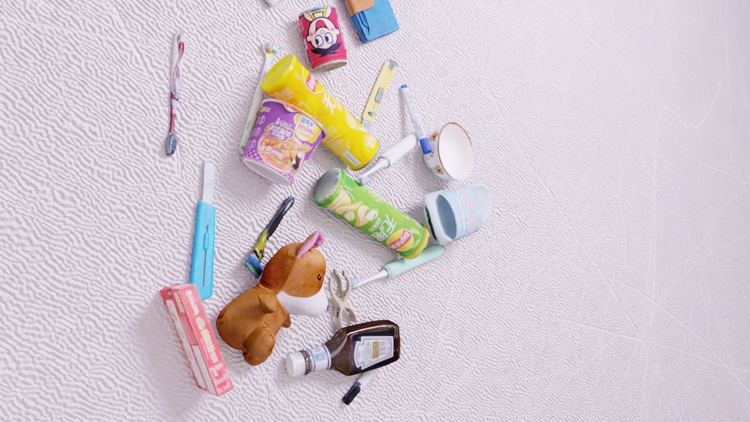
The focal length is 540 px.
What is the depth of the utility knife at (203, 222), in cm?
77.6
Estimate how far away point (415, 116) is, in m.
1.01
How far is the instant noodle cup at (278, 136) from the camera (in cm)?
81.6
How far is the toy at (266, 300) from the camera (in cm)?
78.6
